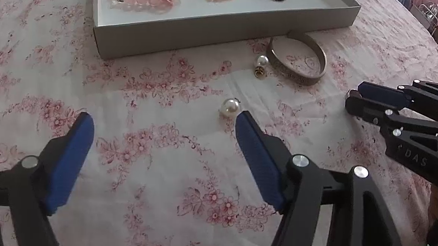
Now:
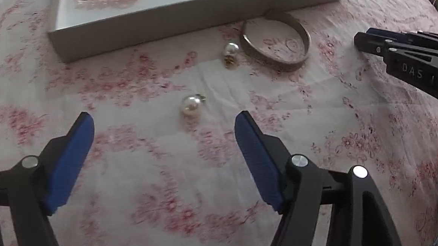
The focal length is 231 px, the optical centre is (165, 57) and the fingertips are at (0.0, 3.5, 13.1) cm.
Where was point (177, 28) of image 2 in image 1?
[214, 38]
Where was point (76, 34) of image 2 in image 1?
[118, 32]
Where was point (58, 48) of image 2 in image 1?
[99, 44]
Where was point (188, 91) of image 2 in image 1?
[225, 95]
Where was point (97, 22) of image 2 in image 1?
[139, 24]
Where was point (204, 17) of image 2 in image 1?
[234, 30]
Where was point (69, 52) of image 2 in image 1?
[110, 50]
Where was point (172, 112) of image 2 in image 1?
[211, 113]
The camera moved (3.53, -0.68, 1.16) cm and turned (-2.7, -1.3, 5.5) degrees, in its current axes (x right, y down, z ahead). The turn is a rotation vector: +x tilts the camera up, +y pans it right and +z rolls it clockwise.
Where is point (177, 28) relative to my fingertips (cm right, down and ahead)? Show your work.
Match in image 1: (214, 38)
Lens distortion: small
Without the rotation = (214, 38) rotated by (2.7, 1.3, -5.5) degrees = (217, 22)
Parallax in x = 217 - 177 = 40 px
Pixels from centre = 217 - 165 = 52 px
Depth = (focal length * move right - pixels from centre * move ahead) / parallax = (231 * 3.53 - 52 * 1.16) / 40 = (815.43 - 60.32) / 40 = 755.11 / 40 = 18.9 cm
Right of the camera = (x - centre x) * depth / focal length = (177 - 165) * 18.9 / 231 = 1.0 cm
Down from the camera = (y - centre y) * depth / focal length = (28 - 57) * 18.9 / 231 = -2.4 cm
Offset = (right, down, depth) - fingertips = (1.0, -2.4, 18.9) - (0.0, 3.5, 13.1) = (1.0, -5.9, 5.8) cm
Between the fingers? no
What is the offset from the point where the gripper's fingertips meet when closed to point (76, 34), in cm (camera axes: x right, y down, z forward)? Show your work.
Match in image 1: (118, 32)
Lens distortion: too large to triangulate
Depth: about 16.1 cm
Right of the camera: about -6.6 cm
Down from the camera: about -1.7 cm
Offset = (right, down, depth) - fingertips = (-6.6, -1.7, 16.1) - (0.0, 3.5, 13.1) = (-6.6, -5.2, 3.0) cm
Between the fingers? no
